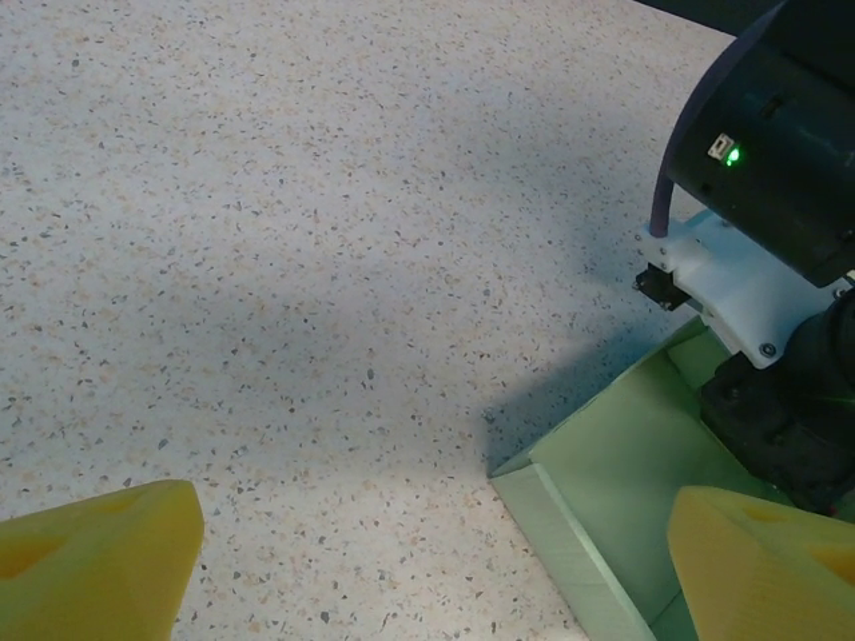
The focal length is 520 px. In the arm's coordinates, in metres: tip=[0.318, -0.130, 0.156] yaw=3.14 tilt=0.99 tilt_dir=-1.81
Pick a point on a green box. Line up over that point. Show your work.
Green box: pixel (589, 493)
Going straight down, the gripper lands at: (321, 553)
Error right in the picture ≈ 0.132 m
Error up in the picture ≈ 0.031 m
Picture right, in the arm's axes = (cos(yaw), sin(yaw)) = (cos(3.14), sin(3.14)) = (-1.000, 0.002)
Picture up, in the arm's axes = (-sin(yaw), cos(yaw)) = (-0.002, -1.000)
Move = error right · picture right + error up · picture up = 0.132 · (-1.000, 0.002) + 0.031 · (-0.002, -1.000) = (-0.132, -0.031) m
Goal = tip + move = (0.318, -0.130) + (-0.132, -0.031) = (0.186, -0.161) m
Distance to move = √((-0.132)² + (-0.031)²) = 0.136 m
Lined up already (within 0.02 m)? 0.136 ≥ 0.02, so no
